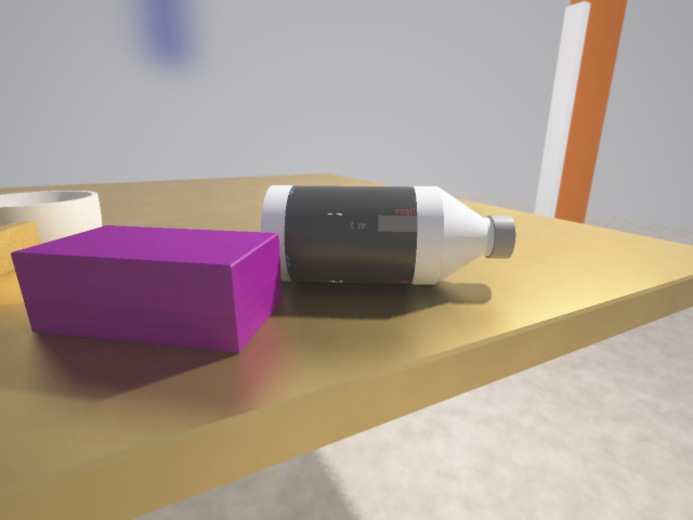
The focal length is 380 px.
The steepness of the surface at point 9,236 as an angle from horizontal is 89°.
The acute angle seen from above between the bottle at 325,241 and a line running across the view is 4°.
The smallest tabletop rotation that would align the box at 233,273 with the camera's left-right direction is 10°.
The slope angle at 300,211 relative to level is 51°.
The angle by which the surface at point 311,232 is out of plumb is 16°.
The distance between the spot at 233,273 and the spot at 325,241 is 7.7 cm.
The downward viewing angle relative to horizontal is 18°.
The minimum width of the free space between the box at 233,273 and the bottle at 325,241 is 0.7 cm.
